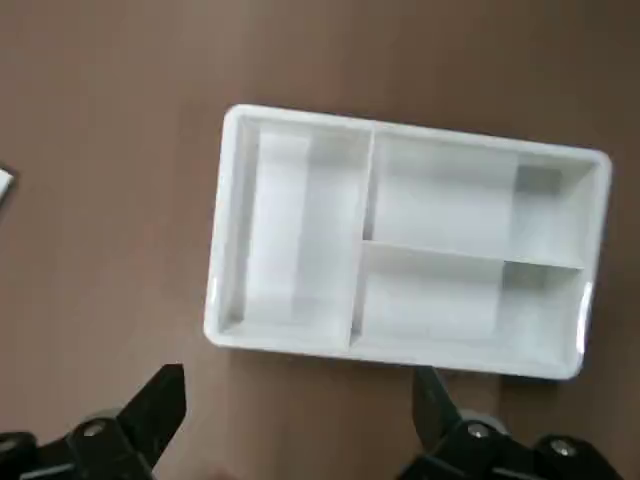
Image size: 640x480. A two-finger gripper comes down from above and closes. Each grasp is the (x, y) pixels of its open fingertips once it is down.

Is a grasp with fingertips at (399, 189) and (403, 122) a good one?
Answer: Yes

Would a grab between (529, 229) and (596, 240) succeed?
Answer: Yes

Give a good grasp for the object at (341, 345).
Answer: [[427, 284], [435, 215]]

